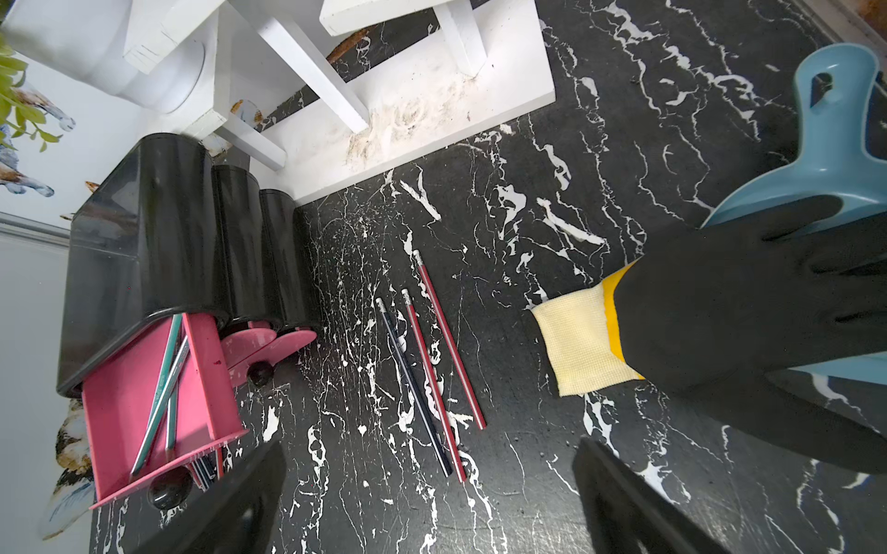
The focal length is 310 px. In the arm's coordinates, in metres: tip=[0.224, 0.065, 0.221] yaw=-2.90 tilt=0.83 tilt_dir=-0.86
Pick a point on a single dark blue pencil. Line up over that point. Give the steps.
Single dark blue pencil: at (414, 388)
Where the gripper would land: (536, 398)
Gap right in the image ≈ -0.123 m
Gap up in the image ≈ 0.006 m
Image right, in the arm's axes = (cos(yaw), sin(yaw)) = (cos(-2.90), sin(-2.90)) = (-0.971, -0.239)
Image up, in the arm's axes = (-sin(yaw), cos(yaw)) = (0.239, -0.971)
Move = gap right × image right + gap up × image up = -0.123 × (-0.971, -0.239) + 0.006 × (0.239, -0.971) = (0.121, 0.024) m
New position = tip + move = (0.224, 0.065) + (0.121, 0.024) = (0.345, 0.089) m
Distance to move = √(0.121² + 0.024²) = 0.123 m
Lined up to begin with (within 0.02 m)? 0.123 ≥ 0.02, so no
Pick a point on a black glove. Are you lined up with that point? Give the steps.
Black glove: at (744, 312)
Where the gripper would land: (536, 398)
Gap right in the image ≈ 0.142 m
Gap up in the image ≈ 0.060 m
Image right, in the arm's axes = (cos(yaw), sin(yaw)) = (cos(-2.90), sin(-2.90)) = (-0.971, -0.239)
Image up, in the arm's axes = (-sin(yaw), cos(yaw)) = (0.239, -0.971)
Move = gap right × image right + gap up × image up = 0.142 × (-0.971, -0.239) + 0.060 × (0.239, -0.971) = (-0.124, -0.092) m
New position = tip + move = (0.224, 0.065) + (-0.124, -0.092) = (0.100, -0.027) m
Distance to move = √((-0.124)² + (-0.092)²) = 0.154 m
Lined up (within 0.02 m)? 0.154 ≥ 0.02, so no
